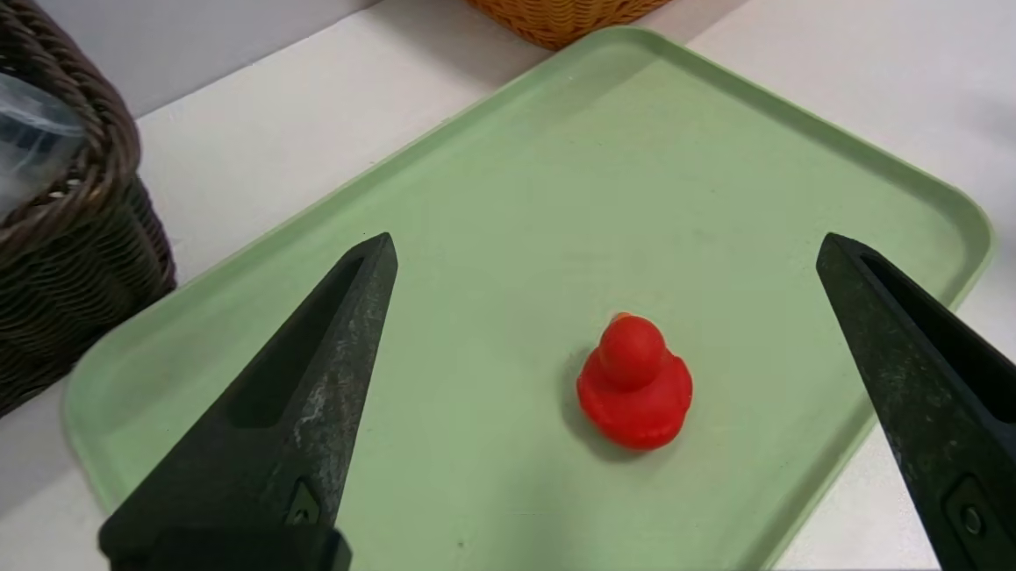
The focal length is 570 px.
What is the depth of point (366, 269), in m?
0.10
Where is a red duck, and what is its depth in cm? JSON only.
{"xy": [634, 383], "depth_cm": 21.7}
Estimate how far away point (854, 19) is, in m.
0.40
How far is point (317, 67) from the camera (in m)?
0.39
